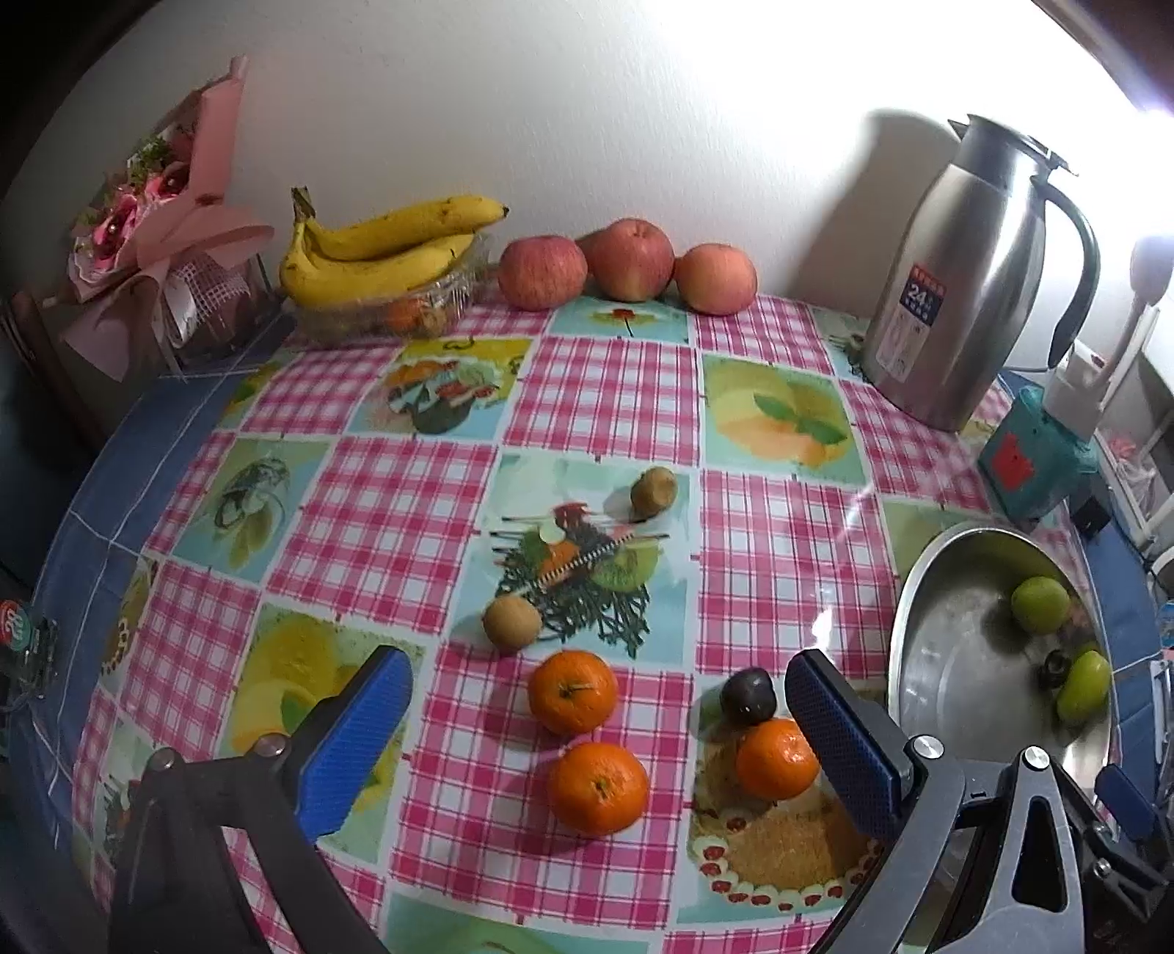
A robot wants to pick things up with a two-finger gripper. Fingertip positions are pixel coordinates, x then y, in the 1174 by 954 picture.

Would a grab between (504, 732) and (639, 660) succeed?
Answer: Yes

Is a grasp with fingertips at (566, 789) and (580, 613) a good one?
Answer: No

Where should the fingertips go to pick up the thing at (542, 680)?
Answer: [[508, 710], [641, 684]]

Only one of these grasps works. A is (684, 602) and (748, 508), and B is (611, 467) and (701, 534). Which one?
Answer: B

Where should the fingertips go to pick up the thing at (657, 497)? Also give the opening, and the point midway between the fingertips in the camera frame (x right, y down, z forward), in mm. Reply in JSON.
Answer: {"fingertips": [[610, 513], [692, 489]], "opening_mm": 49, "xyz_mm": [32, -9, 245]}

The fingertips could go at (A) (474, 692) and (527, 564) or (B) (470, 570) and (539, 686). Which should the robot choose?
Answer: A

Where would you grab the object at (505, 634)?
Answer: [[469, 649], [559, 608]]

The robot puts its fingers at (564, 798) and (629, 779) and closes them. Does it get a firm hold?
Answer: No

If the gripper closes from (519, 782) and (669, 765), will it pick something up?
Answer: Yes

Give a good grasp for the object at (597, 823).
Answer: [[525, 809], [666, 765]]

